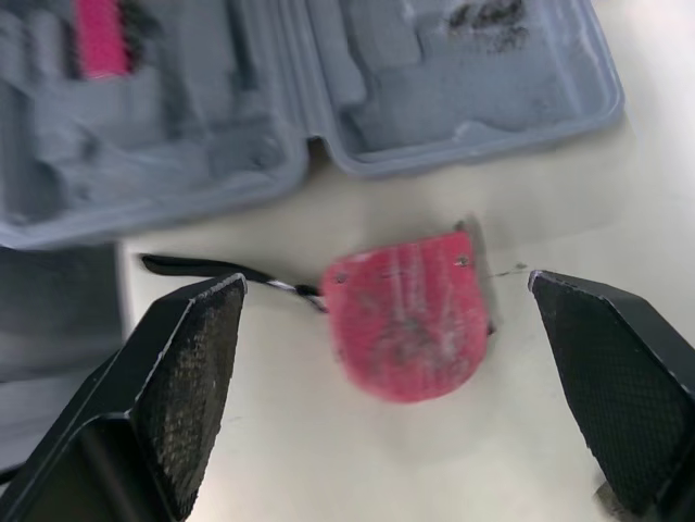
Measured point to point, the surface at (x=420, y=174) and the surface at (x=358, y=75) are 4 cm apart.
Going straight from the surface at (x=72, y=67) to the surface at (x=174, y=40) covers 4 cm.
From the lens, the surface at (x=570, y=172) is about 17 cm away.
